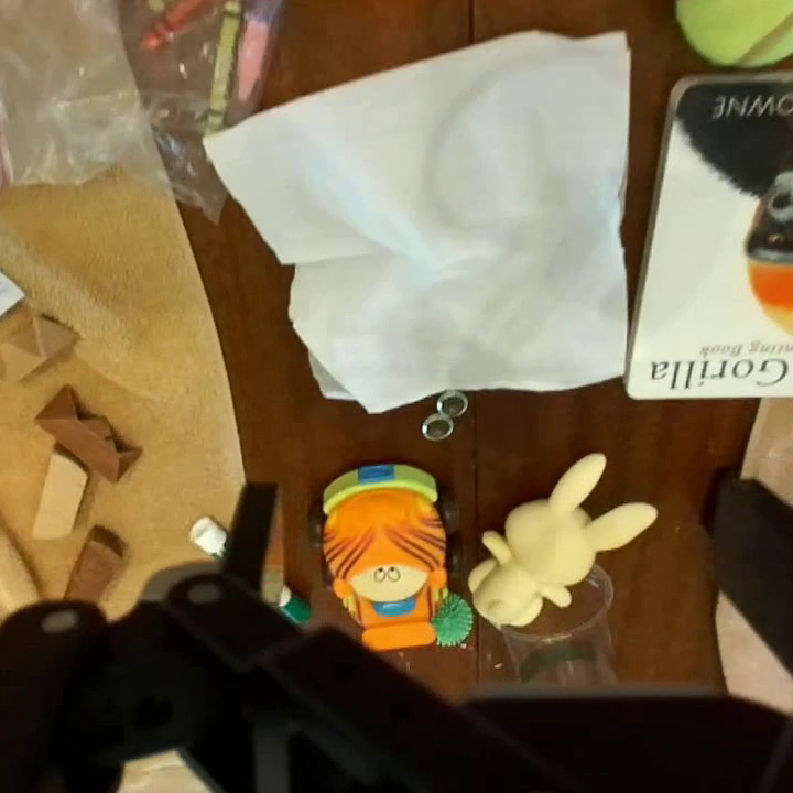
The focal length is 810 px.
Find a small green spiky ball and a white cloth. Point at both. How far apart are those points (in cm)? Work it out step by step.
Small green spiky ball: pixel (455, 612), depth ≈ 57.0 cm
White cloth: pixel (425, 183), depth ≈ 40.1 cm
Difference in the image plane ≈ 26.0 cm
Depth difference = 57.0 − 40.1 = 16.9 cm
Total distance = √(difference in the image plane² + depth difference²) = √(26.0² + 16.9²) = 31.0 cm
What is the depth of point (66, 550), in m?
0.55
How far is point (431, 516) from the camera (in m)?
0.49
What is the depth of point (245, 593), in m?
0.12
